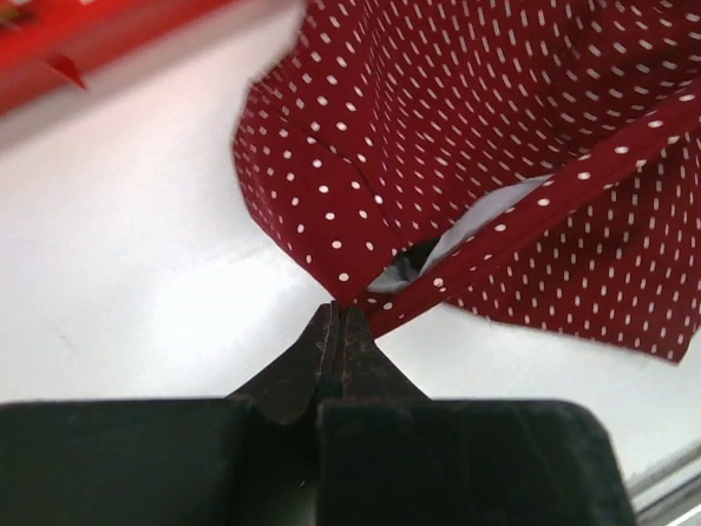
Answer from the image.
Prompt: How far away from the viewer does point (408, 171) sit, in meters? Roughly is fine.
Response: 0.28 m

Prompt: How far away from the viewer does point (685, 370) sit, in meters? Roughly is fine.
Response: 0.33 m

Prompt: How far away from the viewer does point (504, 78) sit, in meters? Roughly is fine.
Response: 0.29 m

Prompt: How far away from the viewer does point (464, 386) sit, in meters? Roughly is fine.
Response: 0.33 m

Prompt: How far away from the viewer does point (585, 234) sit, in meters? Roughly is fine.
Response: 0.30 m

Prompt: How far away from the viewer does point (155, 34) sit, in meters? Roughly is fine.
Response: 0.30 m

